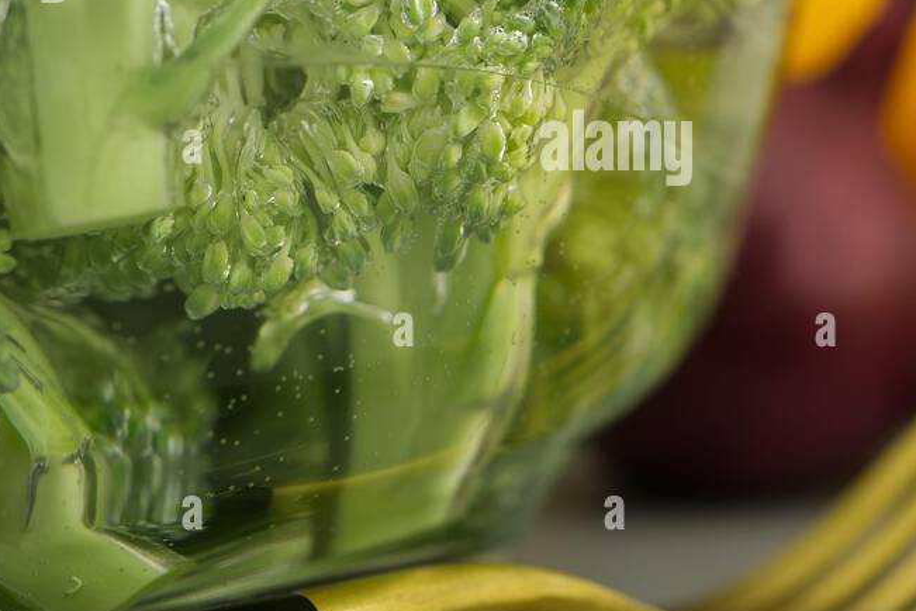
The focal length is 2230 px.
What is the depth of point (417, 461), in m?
0.18
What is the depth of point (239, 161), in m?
0.16
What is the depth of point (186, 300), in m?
0.16
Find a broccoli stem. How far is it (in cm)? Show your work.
Position in the image: (439, 373)
Opposite edges: (359, 548), (535, 168)
Apparent span = sqrt((535 - 359)^2 + (548 - 168)^2) = 419 px
Real span: about 3.3 cm
Depth = focal length * real span / apparent span = 2230 * 3.3 / 419 = 17.6 cm
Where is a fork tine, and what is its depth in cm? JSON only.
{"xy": [859, 499], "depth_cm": 22.0}
